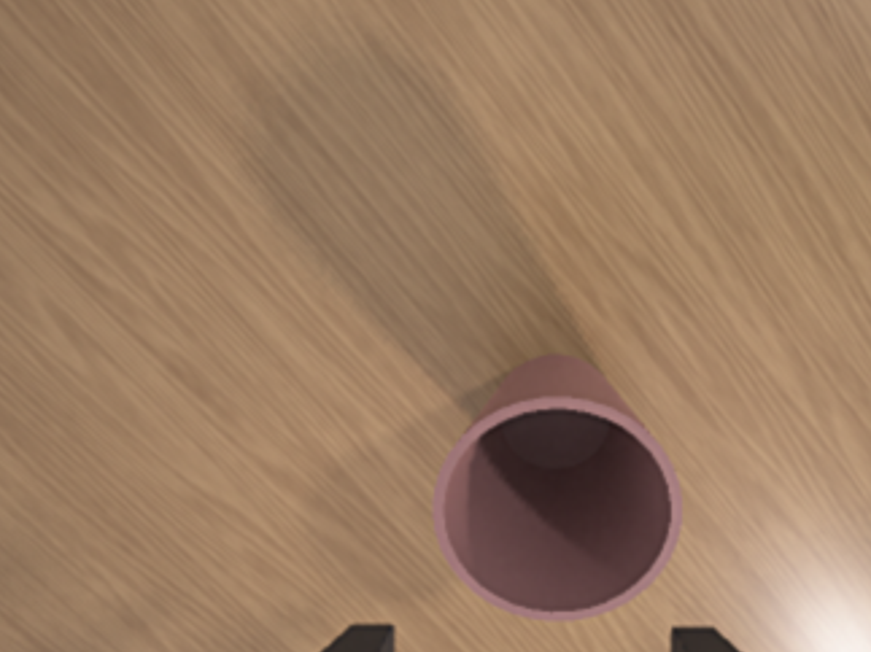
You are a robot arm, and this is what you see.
Operator: does the gripper's pointing line pass within 1.1 cm of the cup
Robot: No.
Operator: To line the hand up with pixel (815, 645), how far left or right, and how far up or down? (Unit: cm)
Robot: Right: 11.9 cm, down: 10.3 cm.
Operator: you need to point at pixel (28, 133) - up or down in your camera picture?
Robot: Up.
Operator: Would a move to the left bring the gripper in line with pixel (28, 133)?
Robot: Yes.
